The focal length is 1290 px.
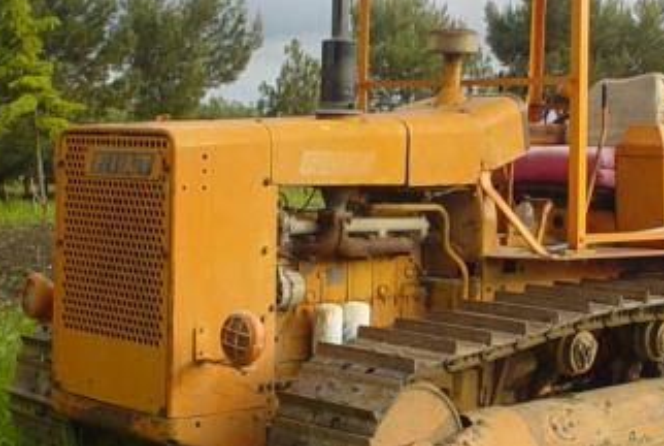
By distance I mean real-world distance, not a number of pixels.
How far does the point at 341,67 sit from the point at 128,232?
3.67ft

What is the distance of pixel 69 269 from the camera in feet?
16.6

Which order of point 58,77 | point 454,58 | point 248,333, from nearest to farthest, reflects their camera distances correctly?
point 248,333
point 454,58
point 58,77

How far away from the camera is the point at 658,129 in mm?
6159

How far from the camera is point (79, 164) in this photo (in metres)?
5.04

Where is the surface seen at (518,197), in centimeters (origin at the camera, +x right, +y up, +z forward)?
(94, 13, 643)

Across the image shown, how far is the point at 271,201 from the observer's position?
486cm

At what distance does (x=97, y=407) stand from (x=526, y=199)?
233cm

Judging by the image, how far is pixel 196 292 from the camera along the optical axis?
4674 millimetres

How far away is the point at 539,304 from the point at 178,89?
76.3 ft

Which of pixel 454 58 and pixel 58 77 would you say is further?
pixel 58 77

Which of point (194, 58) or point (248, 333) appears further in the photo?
point (194, 58)

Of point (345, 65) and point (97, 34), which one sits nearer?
point (345, 65)

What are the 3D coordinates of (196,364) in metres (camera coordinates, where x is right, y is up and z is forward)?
(-0.48, -0.50, 4.69)

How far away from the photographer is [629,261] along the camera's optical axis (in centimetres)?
635

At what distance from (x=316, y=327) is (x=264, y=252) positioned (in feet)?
1.48

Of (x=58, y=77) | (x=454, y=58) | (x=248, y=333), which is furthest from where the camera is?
(x=58, y=77)

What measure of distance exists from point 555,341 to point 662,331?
0.59 meters

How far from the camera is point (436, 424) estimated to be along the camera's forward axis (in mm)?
4684

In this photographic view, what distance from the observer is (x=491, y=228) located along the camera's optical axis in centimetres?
562

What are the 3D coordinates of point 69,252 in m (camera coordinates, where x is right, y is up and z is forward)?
(-1.01, -0.11, 5.08)

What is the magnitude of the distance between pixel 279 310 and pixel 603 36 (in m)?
31.6

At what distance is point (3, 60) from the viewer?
23.1m
